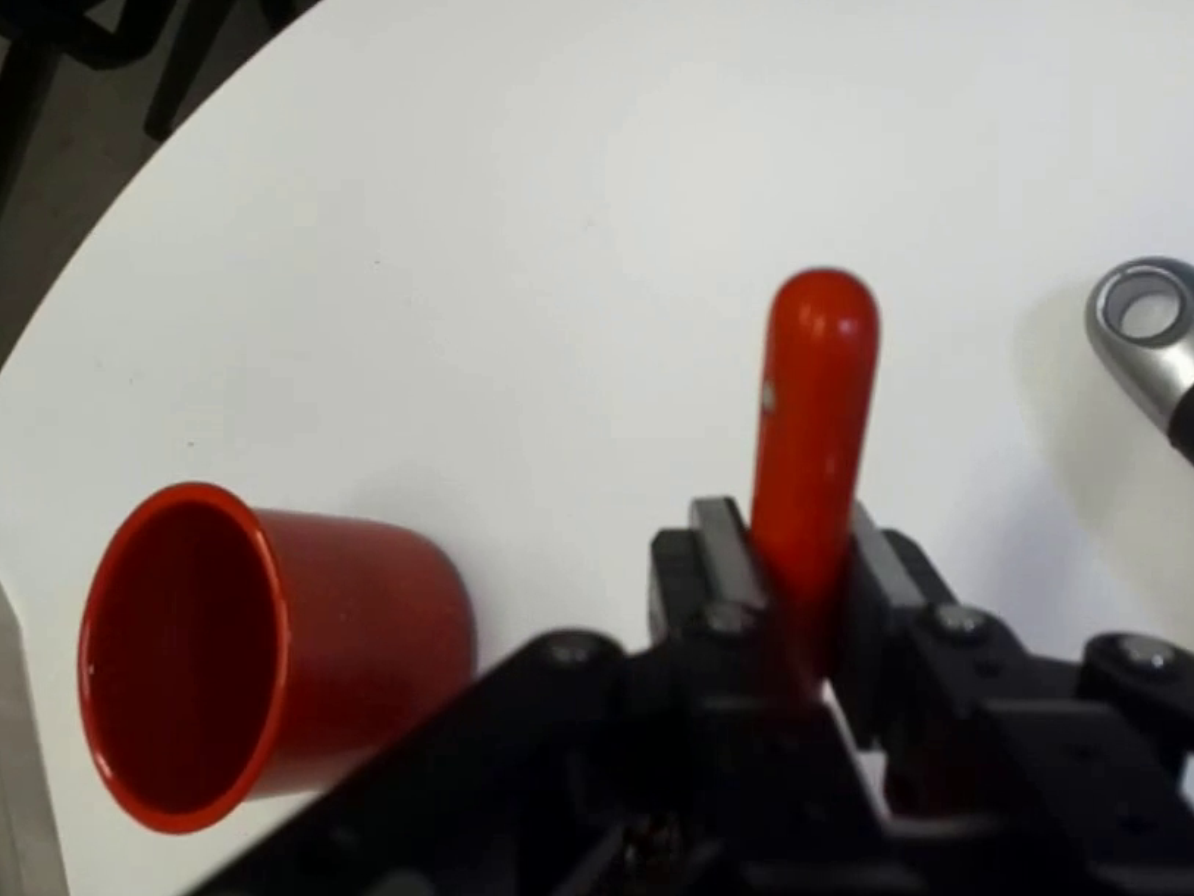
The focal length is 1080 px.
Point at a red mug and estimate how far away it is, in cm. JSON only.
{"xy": [278, 620], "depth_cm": 27.1}
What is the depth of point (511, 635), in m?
0.33
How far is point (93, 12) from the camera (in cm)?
129.2
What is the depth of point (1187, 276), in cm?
21.6
